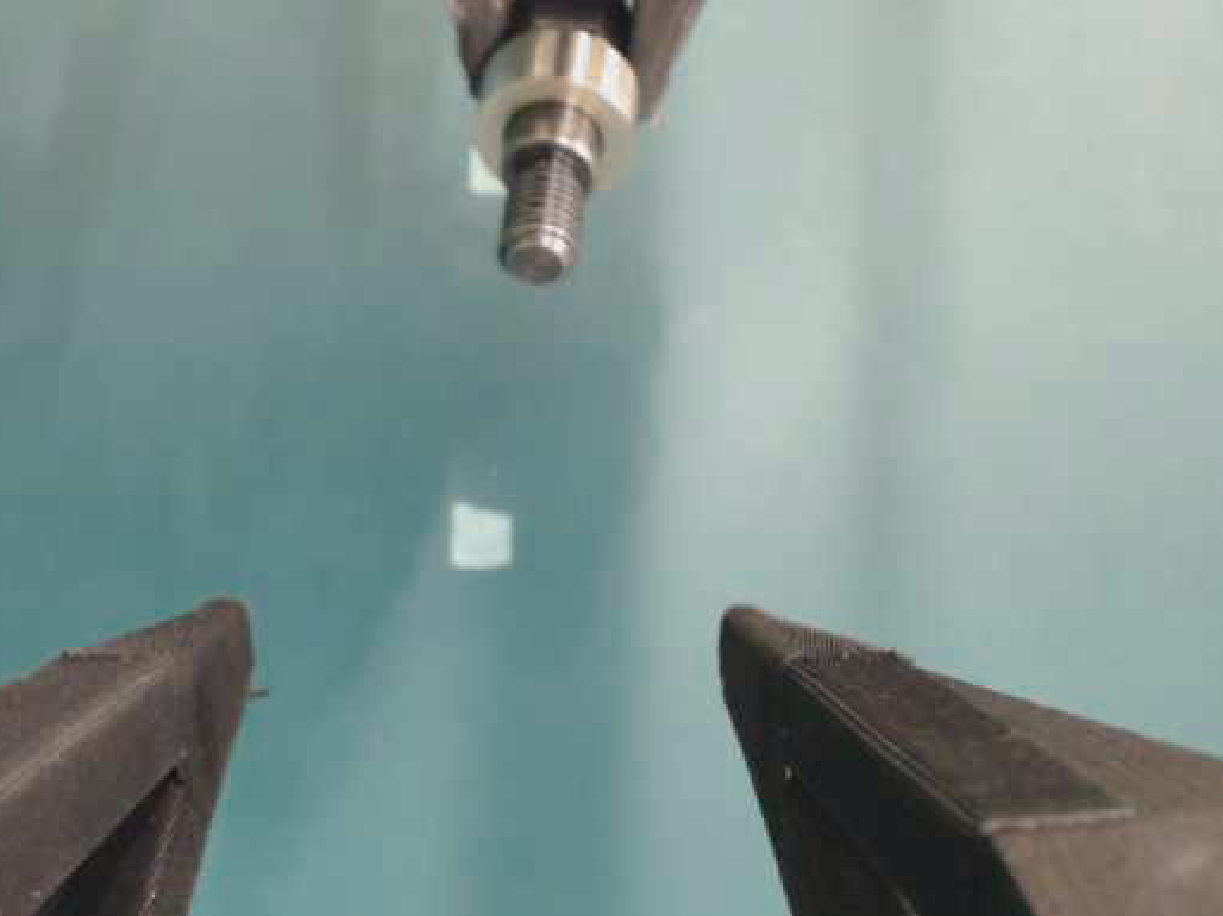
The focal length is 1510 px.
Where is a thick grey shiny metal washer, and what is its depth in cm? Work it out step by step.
Position in the image: (550, 65)
Edges: (483, 93), (637, 115)
Apparent span = √((637 − 483)² + (115 − 93)²) = 156 px
Real span ≈ 2.0 cm
Distance = focal length × real span / apparent span = 1510 × 2.0 / 156 = 19.4 cm
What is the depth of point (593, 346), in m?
0.295
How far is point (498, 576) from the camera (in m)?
0.274
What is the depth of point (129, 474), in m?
0.273
